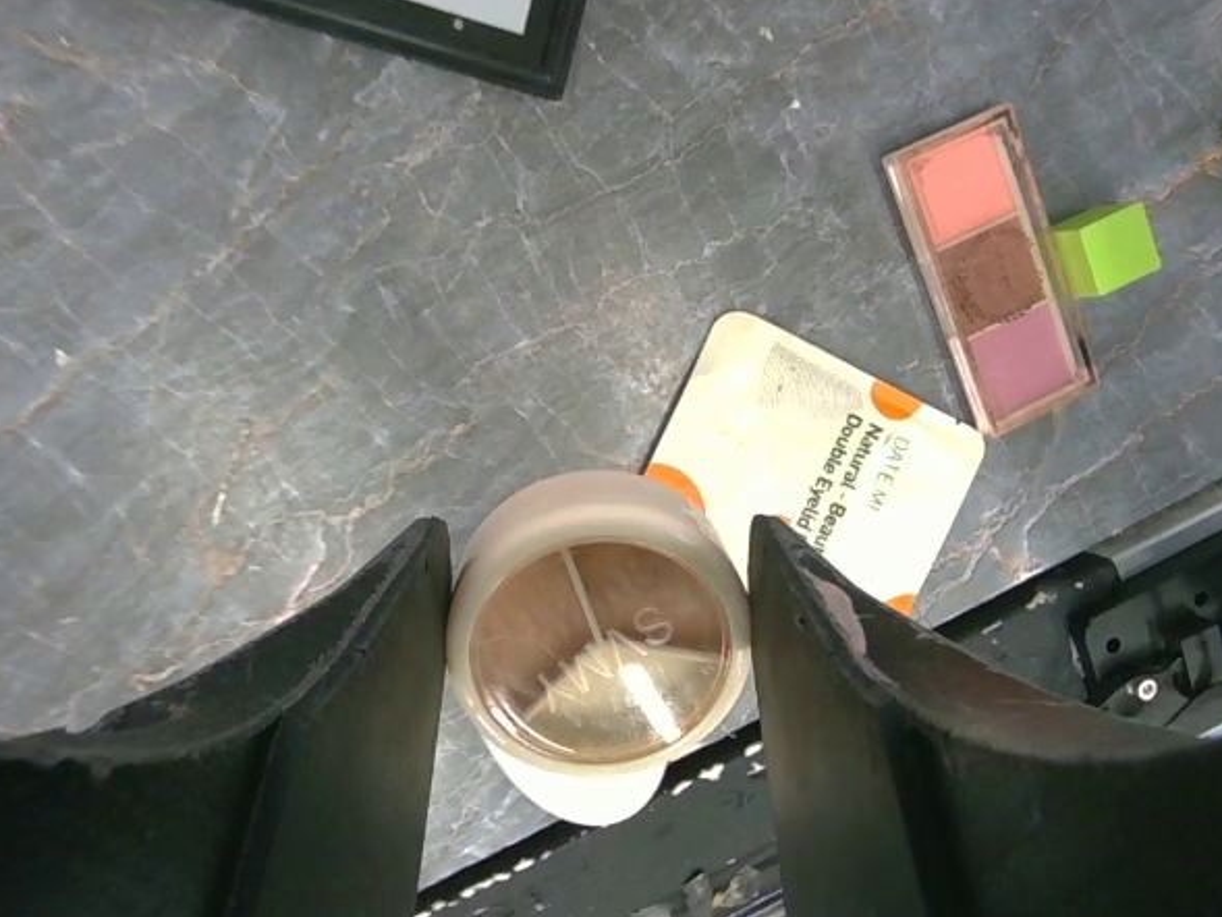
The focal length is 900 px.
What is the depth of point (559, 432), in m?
0.296
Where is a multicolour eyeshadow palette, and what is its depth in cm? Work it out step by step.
Pixel: (961, 175)
Edge pixels: (945, 131), (1040, 415)
Size in pixels = √((1040 − 945)² + (415 − 131)²) = 299 px
Real size ≈ 10.5 cm
Depth = focal length × real size / size in pixels = 900 × 10.5 / 299 = 31.6 cm
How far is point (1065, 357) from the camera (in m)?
0.316
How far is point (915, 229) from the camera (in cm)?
29.7
